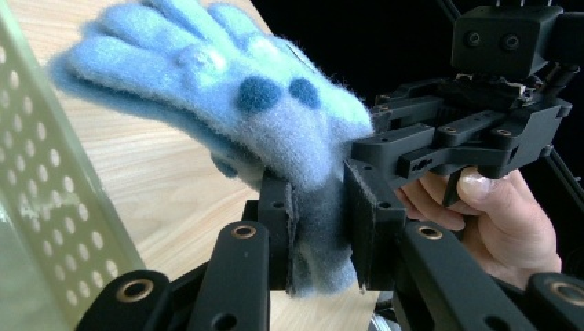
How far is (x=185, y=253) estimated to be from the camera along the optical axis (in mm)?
243

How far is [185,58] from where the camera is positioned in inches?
3.24

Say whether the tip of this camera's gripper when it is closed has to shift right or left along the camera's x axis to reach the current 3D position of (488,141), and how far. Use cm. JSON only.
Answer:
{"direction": "right", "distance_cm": 7.9}

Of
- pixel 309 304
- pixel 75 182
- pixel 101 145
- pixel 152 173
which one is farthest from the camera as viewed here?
pixel 309 304

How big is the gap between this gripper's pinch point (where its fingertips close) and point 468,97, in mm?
107

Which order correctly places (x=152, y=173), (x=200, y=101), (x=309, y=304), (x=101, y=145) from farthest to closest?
(x=309, y=304)
(x=152, y=173)
(x=101, y=145)
(x=200, y=101)

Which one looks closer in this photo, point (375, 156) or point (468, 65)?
point (375, 156)

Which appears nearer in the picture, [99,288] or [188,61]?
[188,61]

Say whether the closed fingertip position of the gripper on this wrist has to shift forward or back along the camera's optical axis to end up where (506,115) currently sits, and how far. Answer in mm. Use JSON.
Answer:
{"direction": "forward", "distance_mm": 29}

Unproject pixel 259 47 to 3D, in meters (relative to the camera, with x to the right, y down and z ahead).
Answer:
(-0.011, -0.038, 0.097)

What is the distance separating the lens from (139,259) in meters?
0.14

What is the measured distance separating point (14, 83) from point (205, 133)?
0.436 feet

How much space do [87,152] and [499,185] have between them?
27.5 cm

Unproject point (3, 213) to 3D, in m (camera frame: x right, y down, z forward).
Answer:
(-0.168, 0.027, 0.173)

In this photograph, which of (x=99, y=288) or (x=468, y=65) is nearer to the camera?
(x=99, y=288)

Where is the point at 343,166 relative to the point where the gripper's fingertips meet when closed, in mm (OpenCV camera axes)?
(7, -7, -16)

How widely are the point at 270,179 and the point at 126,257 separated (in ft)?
0.30

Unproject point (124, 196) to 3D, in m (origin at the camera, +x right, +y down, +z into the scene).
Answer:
(-0.130, 0.024, 0.230)

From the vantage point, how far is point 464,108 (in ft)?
0.54

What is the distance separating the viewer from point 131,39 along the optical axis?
0.283 ft

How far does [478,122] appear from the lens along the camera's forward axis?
13.7cm

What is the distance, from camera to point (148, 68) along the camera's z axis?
8.1 cm

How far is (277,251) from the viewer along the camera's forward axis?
0.234ft

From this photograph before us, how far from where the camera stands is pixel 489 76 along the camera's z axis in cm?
16.8

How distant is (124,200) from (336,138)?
19.5cm

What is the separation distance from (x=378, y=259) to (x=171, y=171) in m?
0.24

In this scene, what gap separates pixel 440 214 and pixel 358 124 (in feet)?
0.40
